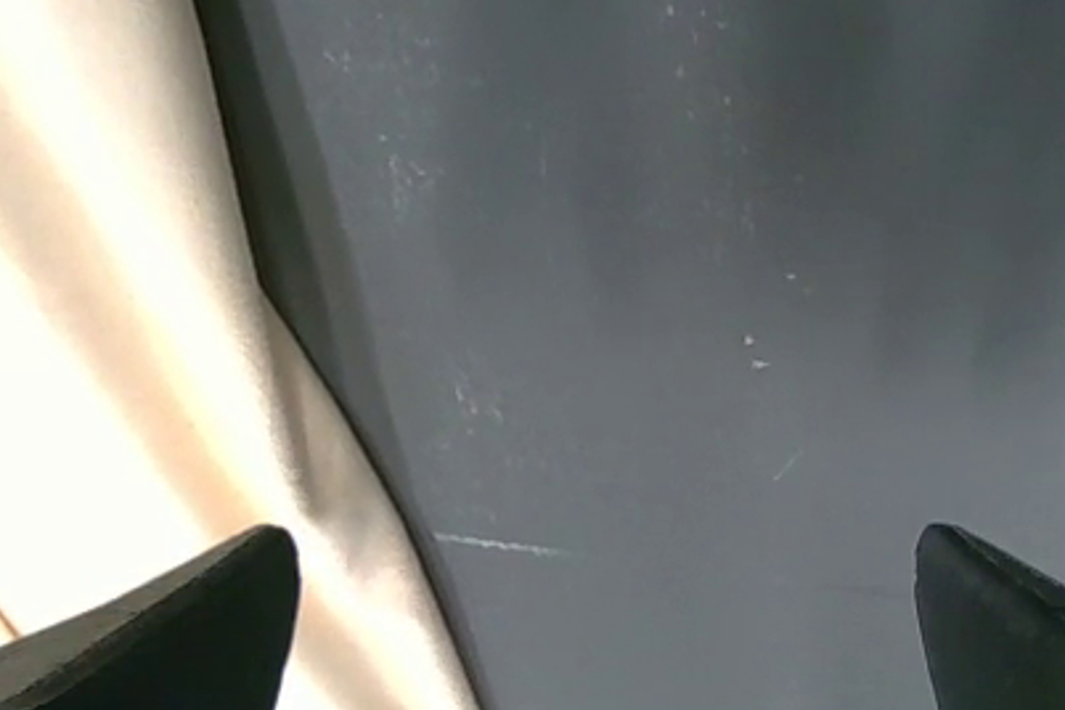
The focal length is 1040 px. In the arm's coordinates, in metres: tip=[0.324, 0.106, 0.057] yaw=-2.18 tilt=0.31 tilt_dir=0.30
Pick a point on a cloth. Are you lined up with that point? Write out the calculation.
Cloth: pixel (38, 356)
Spot straight below the gripper: (670, 361)
Error right in the image: about -0.120 m
Error up in the image: about -0.009 m
Image right, in the arm's axes = (cos(yaw), sin(yaw)) = (cos(-2.18), sin(-2.18)) = (-0.572, -0.820)
Image up, in the arm's axes = (-sin(yaw), cos(yaw)) = (0.820, -0.572)
Move = error right * image right + error up * image up = -0.120 * (-0.572, -0.820) + (-0.009) * (0.820, -0.572) = (0.061, 0.104) m
New position = tip + move = (0.324, 0.106) + (0.061, 0.104) = (0.385, 0.210) m
Length of the move = sqrt(0.061^2 + 0.104^2) = 0.121 m
Lined up (within 0.02 m)? 0.121 >= 0.02, so no
